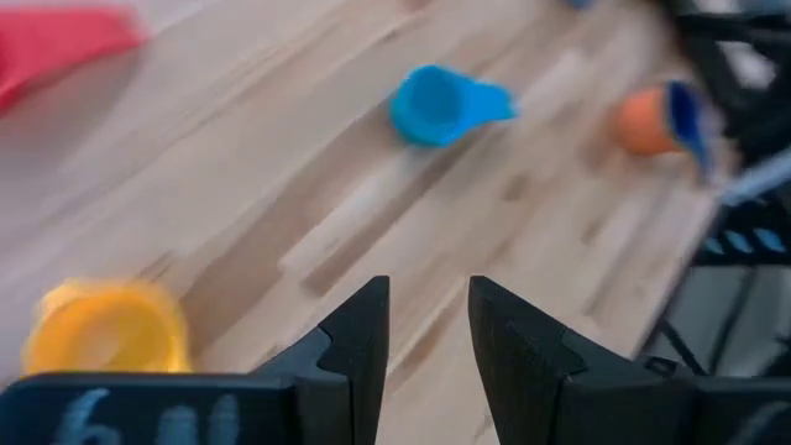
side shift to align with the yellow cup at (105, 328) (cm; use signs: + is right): -19
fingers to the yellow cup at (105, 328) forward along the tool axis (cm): 11
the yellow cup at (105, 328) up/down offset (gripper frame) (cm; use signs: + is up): -9
